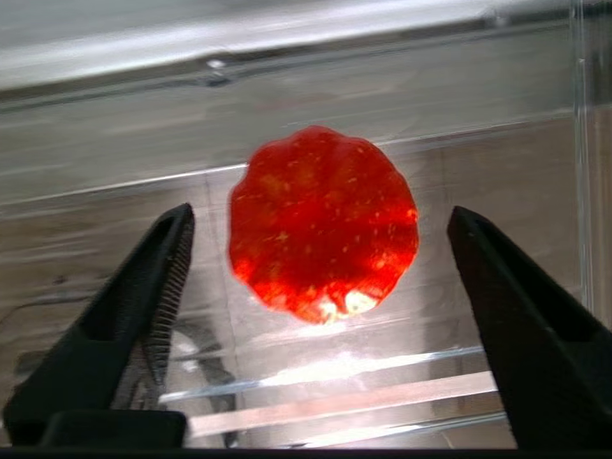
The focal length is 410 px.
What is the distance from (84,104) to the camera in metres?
0.264

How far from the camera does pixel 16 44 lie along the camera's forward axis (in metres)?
0.221

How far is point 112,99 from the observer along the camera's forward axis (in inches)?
10.40

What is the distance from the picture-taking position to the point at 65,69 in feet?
0.812

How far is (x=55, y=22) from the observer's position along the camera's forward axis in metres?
0.213

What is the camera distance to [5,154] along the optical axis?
266mm

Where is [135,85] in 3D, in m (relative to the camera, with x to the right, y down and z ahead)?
(-0.112, -0.094, 0.265)

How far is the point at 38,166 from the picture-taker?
268mm

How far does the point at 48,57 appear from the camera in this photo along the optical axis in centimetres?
23.4

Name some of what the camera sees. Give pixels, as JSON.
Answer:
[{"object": "bumpy skin", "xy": [323, 224]}]
